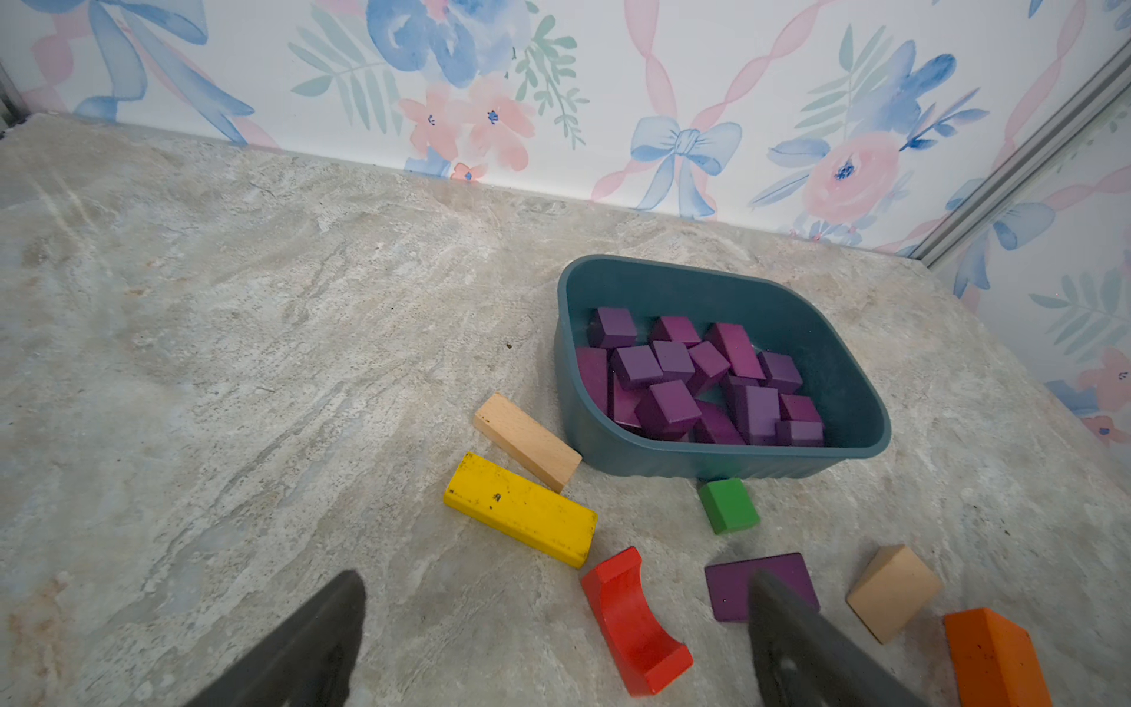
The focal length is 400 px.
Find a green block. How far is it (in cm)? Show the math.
Pixel: (724, 496)
Opposite edges: (706, 515), (749, 496)
Apparent span = sqrt((749 - 706)^2 + (515 - 496)^2) = 47 px
Physical span ≈ 3.3 cm
Depth = focal length * physical span / apparent span = 400 * 3.3 / 47 = 28.1 cm
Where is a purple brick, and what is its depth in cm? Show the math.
Pixel: (610, 327)
Opposite edges: (589, 327), (635, 327)
Apparent span = 635 - 589 = 46 px
Physical span ≈ 3.8 cm
Depth = focal length * physical span / apparent span = 400 * 3.8 / 46 = 33.0 cm
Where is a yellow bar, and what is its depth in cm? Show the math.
Pixel: (492, 494)
Opposite edges: (453, 476), (591, 543)
Apparent span = sqrt((591 - 453)^2 + (543 - 476)^2) = 153 px
Physical span ≈ 8.9 cm
Depth = focal length * physical span / apparent span = 400 * 8.9 / 153 = 23.3 cm
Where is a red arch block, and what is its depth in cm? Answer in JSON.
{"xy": [654, 658], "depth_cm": 19.7}
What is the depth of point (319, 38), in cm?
37.0
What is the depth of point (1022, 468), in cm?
39.3
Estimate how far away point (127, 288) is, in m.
0.273
